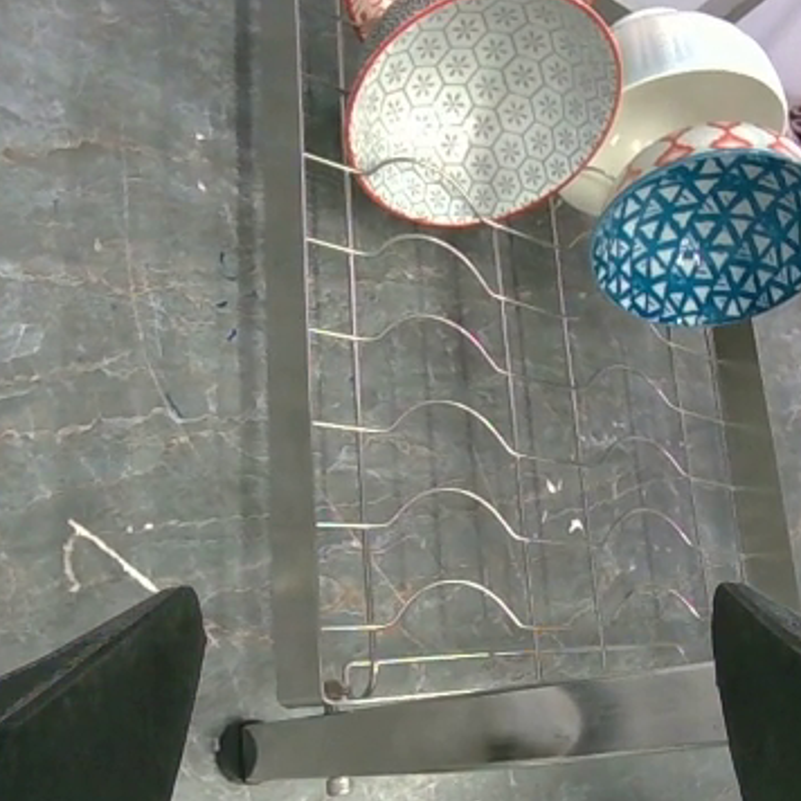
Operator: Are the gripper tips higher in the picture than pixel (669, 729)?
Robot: Yes.
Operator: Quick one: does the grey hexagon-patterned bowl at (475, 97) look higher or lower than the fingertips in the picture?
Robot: Higher.
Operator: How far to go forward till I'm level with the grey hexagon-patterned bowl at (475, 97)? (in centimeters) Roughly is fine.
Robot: 31 cm.
